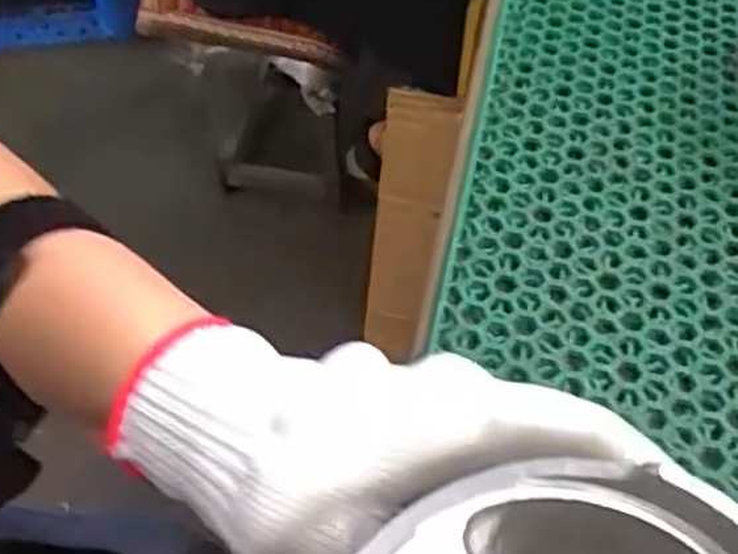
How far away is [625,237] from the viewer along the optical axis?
0.342m

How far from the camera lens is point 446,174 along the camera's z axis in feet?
2.873

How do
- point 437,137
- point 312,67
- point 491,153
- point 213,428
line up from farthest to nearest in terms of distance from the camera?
point 312,67, point 437,137, point 491,153, point 213,428

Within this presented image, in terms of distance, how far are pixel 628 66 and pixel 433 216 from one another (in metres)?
0.497

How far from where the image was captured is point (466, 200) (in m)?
0.356

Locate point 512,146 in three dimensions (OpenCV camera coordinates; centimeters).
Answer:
(6.8, -6.1, 37.6)

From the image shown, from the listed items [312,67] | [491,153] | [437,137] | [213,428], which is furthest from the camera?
[312,67]

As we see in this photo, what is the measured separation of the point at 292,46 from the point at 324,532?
806mm

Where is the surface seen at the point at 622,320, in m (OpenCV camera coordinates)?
(0.102, 0.017, 0.317)

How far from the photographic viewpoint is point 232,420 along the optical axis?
0.736ft

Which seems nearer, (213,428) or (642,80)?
(213,428)

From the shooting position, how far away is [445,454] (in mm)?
201

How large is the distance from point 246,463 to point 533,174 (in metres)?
0.205

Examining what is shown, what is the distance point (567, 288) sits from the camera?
32.7 centimetres

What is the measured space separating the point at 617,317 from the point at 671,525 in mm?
149

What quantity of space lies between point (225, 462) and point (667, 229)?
221mm

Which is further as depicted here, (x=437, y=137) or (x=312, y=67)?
(x=312, y=67)

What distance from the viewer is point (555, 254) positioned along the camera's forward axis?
1.108 ft

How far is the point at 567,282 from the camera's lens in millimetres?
329

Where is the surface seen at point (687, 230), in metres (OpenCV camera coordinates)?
(0.140, -0.020, 0.343)

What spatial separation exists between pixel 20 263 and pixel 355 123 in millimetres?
943

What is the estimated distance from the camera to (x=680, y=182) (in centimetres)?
36.2
